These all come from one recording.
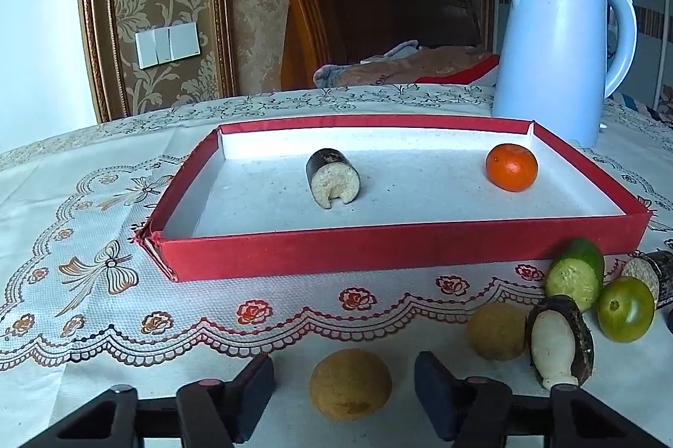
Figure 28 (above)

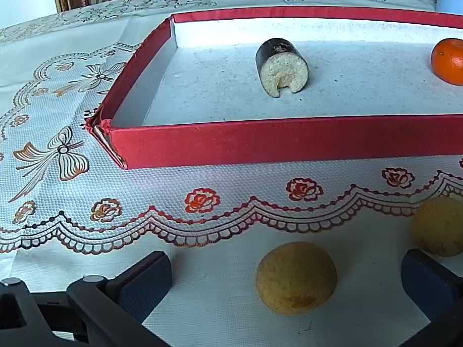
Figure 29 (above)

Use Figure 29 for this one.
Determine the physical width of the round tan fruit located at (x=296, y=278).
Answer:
To grasp the round tan fruit located at (x=296, y=278), the gripper must open about 1.2in.
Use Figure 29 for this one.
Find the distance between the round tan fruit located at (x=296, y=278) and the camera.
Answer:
The depth at the round tan fruit located at (x=296, y=278) is 5.2in.
